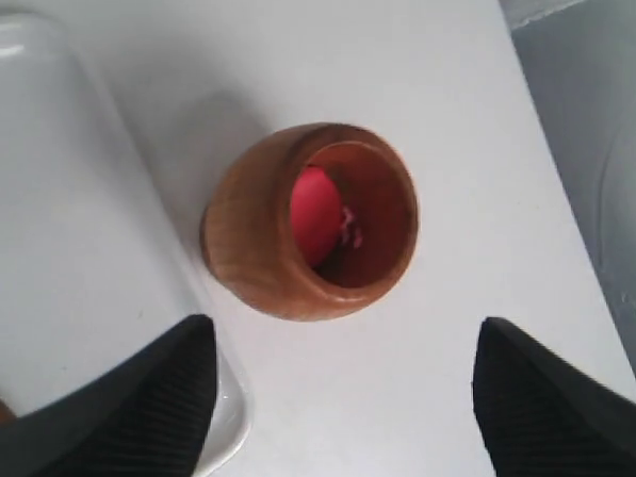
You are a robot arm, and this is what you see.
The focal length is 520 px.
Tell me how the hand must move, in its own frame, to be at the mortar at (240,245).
left by 4.8 centimeters, down by 2.0 centimeters and forward by 13.6 centimeters
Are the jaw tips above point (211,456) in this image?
yes
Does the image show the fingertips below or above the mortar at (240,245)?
below
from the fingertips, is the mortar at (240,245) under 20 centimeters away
yes
